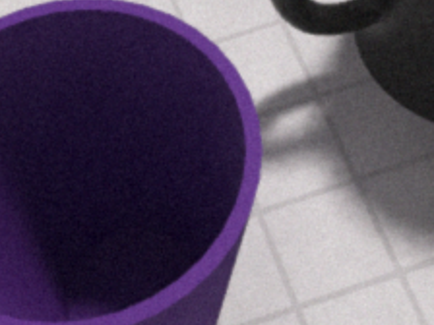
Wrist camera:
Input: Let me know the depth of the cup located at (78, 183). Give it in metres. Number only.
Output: 0.195
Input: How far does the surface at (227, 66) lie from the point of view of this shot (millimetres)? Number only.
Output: 140
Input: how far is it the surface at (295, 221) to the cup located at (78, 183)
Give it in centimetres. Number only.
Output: 7.2
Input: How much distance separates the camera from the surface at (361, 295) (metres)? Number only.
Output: 0.216
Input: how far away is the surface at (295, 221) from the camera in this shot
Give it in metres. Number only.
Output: 0.228
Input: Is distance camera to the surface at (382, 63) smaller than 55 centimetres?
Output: yep
